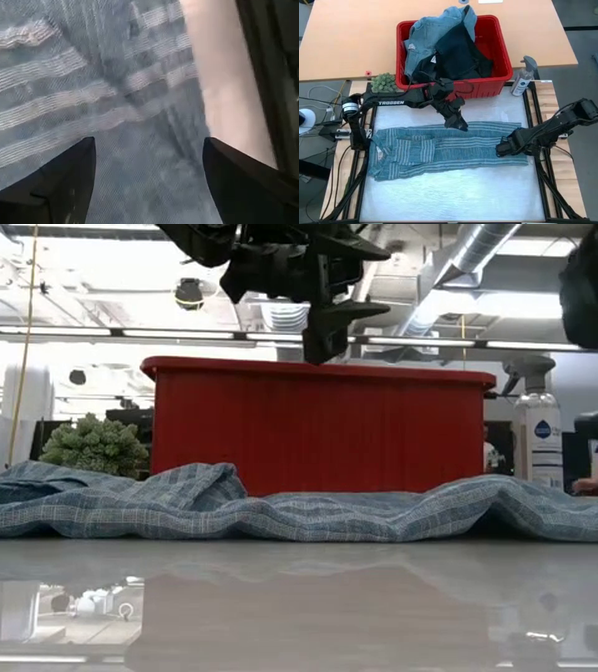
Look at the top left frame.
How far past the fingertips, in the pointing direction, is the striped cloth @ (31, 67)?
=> 0.5 inches
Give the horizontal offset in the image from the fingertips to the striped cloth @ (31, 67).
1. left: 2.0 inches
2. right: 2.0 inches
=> 1.
